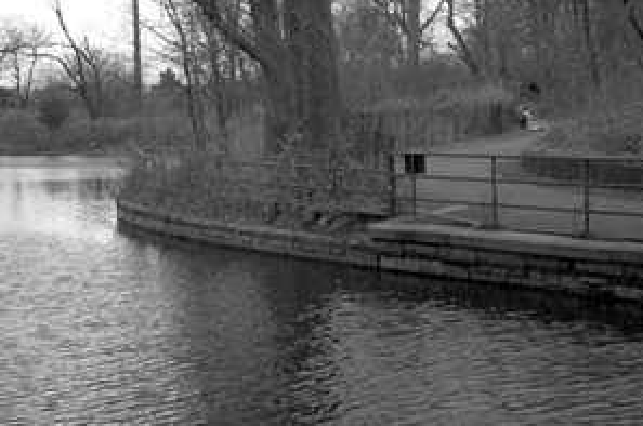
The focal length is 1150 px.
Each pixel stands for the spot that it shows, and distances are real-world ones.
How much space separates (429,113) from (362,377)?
23.9m

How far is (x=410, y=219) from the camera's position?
55.9ft

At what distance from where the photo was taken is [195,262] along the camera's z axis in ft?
57.8

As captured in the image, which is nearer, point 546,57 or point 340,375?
point 340,375

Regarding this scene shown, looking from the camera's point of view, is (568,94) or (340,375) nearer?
(340,375)

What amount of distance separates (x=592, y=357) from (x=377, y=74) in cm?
2767

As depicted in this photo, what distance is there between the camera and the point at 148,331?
40.0 feet

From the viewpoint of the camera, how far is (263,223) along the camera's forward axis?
19197 mm

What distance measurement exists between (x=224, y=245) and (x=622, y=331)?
8945 millimetres

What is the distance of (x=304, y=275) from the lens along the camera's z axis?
1629cm

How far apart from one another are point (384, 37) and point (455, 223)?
2650cm

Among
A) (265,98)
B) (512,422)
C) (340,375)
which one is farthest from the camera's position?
(265,98)

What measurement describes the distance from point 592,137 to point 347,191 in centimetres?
852

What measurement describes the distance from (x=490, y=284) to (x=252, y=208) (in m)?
6.36

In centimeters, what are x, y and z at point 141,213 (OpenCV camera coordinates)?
(-351, 0, 2237)

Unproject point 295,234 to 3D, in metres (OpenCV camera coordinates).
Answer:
(-0.41, 0.33, 18.10)

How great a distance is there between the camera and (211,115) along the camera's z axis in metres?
25.5

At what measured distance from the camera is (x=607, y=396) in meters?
9.41

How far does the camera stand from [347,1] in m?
38.5

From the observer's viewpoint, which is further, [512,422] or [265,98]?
[265,98]

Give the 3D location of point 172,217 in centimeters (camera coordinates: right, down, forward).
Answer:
(-277, 8, 2126)

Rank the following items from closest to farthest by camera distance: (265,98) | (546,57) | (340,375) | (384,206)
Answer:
(340,375) → (384,206) → (265,98) → (546,57)

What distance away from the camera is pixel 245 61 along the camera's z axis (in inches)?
1058
